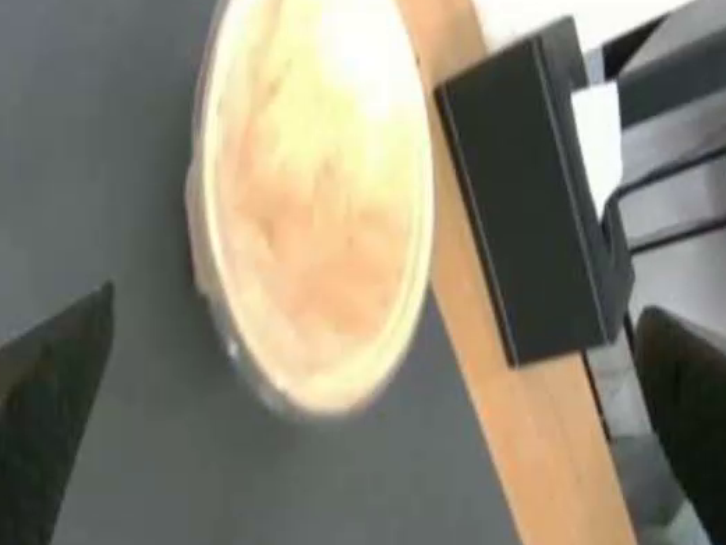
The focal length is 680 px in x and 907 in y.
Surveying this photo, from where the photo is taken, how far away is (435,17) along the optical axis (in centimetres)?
61.9

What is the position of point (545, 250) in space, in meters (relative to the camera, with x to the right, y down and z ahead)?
(0.146, -0.012, 0.562)

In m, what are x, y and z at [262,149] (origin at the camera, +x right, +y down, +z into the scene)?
(-0.050, -0.045, 0.338)

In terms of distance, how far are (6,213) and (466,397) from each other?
1.183ft

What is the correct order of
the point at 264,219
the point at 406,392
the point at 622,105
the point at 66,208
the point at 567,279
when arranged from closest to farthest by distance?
1. the point at 66,208
2. the point at 264,219
3. the point at 406,392
4. the point at 567,279
5. the point at 622,105

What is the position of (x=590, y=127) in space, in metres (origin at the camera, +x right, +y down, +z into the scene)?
(0.188, -0.090, 0.589)

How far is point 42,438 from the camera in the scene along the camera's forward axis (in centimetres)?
9.9

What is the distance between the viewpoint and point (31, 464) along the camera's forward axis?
95mm

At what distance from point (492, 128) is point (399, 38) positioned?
0.611 feet

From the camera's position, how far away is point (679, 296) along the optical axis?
111.29 inches

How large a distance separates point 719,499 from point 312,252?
0.263 meters

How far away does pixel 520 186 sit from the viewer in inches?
22.02

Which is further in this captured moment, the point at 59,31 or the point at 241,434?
the point at 241,434

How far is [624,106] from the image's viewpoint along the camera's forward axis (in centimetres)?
80.4

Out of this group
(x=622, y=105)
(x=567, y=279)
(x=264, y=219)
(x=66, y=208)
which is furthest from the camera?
(x=622, y=105)

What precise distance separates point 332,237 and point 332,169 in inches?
1.17

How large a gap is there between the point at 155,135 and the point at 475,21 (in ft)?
1.478

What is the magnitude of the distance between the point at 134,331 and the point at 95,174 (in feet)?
0.176

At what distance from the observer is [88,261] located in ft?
0.927

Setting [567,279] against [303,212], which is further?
[567,279]

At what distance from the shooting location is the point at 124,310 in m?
0.293

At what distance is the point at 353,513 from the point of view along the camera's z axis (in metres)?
0.393

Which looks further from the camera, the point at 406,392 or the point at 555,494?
the point at 555,494
